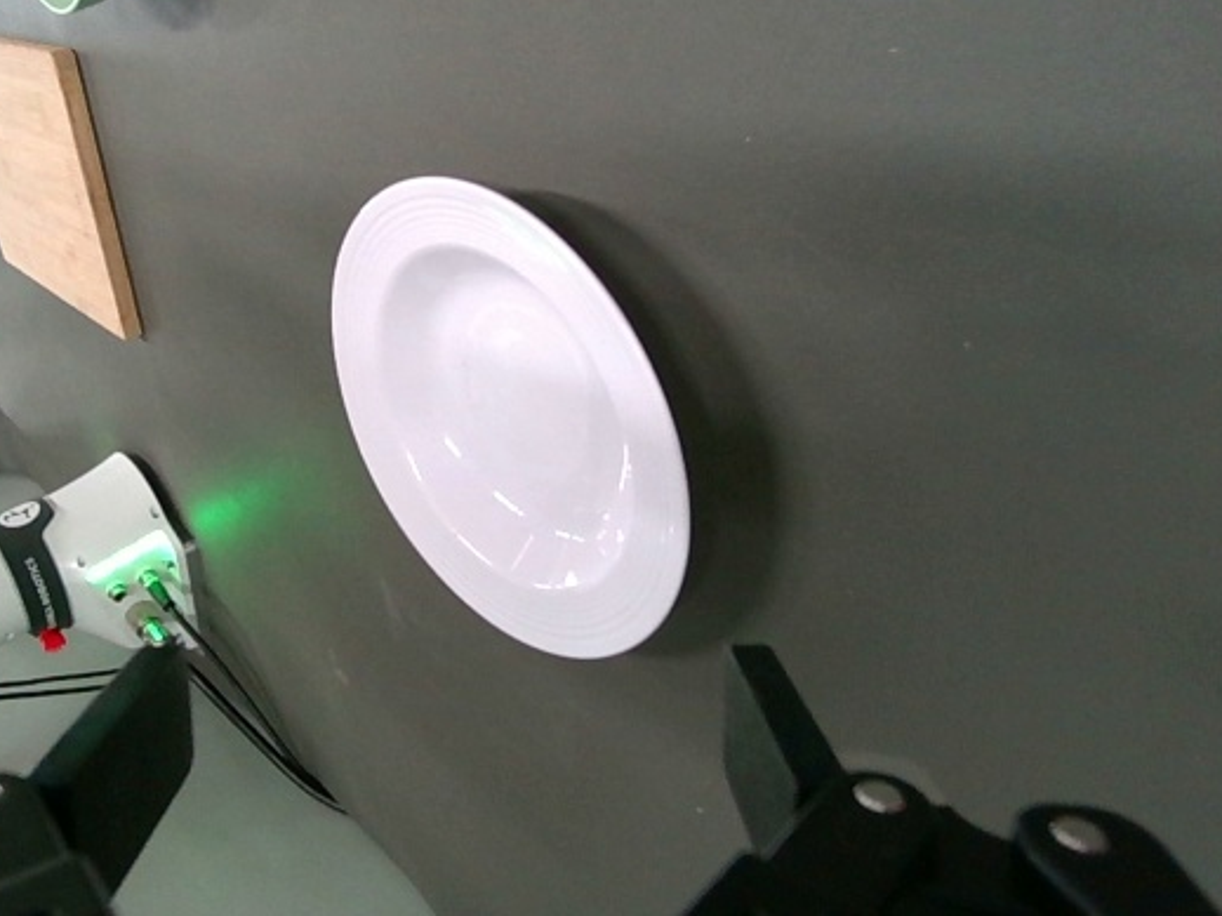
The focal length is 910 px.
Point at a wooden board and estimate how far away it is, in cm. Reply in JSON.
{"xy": [17, 90], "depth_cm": 76.1}
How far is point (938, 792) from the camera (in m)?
0.318
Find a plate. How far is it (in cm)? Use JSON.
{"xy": [500, 387], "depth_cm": 41.3}
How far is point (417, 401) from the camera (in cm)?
45.4
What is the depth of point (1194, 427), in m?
0.225
